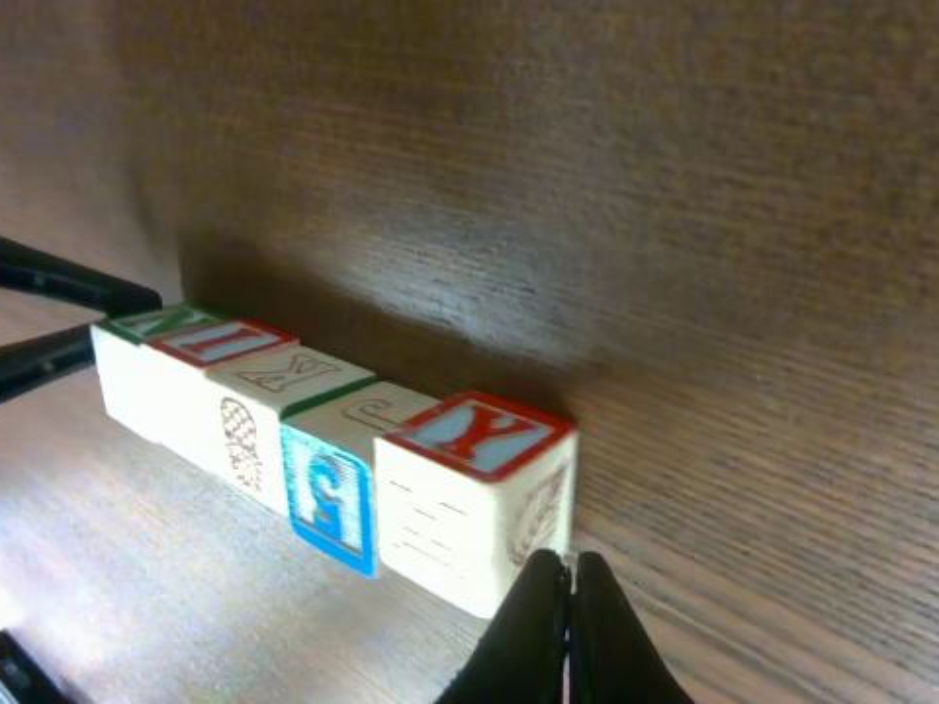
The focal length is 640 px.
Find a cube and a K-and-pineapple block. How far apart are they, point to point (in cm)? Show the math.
Cube: at (120, 333), depth ≈ 17.6 cm
K-and-pineapple block: at (480, 458), depth ≈ 11.9 cm
Difference across the image ≈ 11.1 cm
Depth difference = 17.6 − 11.9 = 5.7 cm
Total distance = √(difference across the image² + depth difference²) = √(11.1² + 5.7²) = 12.5 cm
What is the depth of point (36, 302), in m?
0.281
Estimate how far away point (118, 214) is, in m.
0.219
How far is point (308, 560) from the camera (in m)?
0.211
